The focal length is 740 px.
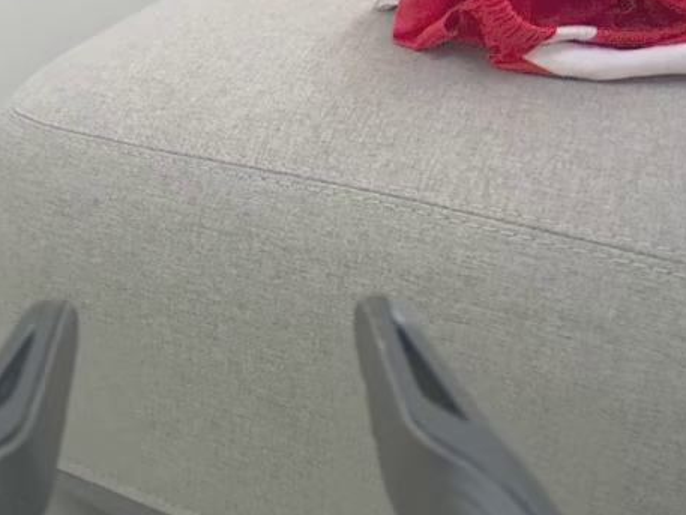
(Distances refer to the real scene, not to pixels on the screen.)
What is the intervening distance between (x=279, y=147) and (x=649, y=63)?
0.17 m

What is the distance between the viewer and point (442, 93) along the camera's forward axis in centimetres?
34.6

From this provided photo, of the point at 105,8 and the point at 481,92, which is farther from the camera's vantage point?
the point at 105,8

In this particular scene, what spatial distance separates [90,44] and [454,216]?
265mm

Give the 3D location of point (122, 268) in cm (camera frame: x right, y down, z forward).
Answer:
(-10.7, 0.5, 34.5)

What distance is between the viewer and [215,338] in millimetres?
339

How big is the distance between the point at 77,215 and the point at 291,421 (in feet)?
0.47

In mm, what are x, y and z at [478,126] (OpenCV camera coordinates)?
(57, -56, 327)

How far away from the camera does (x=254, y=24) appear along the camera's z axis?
417mm

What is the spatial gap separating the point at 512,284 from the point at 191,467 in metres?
0.20

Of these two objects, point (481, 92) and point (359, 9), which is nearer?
point (481, 92)

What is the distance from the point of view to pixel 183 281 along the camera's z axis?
335 millimetres

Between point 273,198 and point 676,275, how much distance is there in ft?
0.52

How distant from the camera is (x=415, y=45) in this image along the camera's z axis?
0.38 m

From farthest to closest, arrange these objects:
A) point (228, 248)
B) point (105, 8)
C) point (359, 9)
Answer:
point (105, 8), point (359, 9), point (228, 248)

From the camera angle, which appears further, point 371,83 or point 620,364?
point 371,83

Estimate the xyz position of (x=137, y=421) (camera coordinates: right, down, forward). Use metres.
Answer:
(-0.111, 0.089, 0.387)

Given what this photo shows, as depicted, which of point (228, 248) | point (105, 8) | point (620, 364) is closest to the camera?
point (620, 364)

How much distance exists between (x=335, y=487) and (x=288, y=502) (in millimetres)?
33

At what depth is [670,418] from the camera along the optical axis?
28.4cm

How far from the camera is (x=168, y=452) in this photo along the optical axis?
390mm

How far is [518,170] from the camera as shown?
12.18 inches

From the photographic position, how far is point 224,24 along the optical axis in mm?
421
